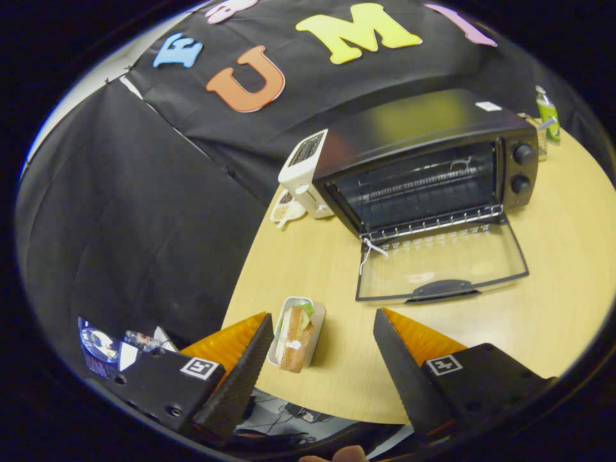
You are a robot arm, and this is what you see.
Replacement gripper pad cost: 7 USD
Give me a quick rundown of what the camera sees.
A two-fingered gripper with orange pads is over a pale wooden table. A black toaster oven sits on it with its glass door open, next to a white toaster, and a sandwich in a small tray is nearer the gripper. Behind is a black cloth backdrop with big colourful letters.
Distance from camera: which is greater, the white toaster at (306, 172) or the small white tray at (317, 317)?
It's the white toaster.
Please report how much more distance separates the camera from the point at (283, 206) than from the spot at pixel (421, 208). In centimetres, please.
By about 30.9 centimetres.
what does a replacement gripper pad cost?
A replacement gripper pad costs 7 USD.
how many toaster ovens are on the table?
There is one toaster oven.
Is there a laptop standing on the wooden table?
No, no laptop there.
